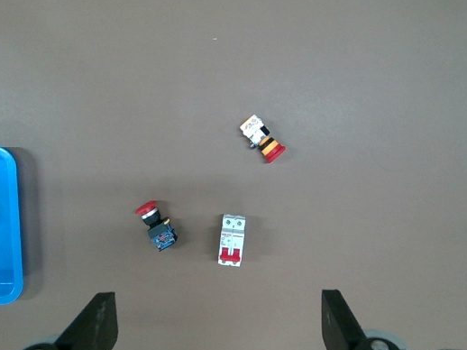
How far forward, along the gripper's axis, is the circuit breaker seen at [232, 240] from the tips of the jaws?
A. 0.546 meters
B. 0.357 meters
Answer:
B
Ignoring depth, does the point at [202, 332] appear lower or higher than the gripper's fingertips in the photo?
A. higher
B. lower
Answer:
B
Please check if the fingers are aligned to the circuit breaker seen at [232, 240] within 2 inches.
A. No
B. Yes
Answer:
A
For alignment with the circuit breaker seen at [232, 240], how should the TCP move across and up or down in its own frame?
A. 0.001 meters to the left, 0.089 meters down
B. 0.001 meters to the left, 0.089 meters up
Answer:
A
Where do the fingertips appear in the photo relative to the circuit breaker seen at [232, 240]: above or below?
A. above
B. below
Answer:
B
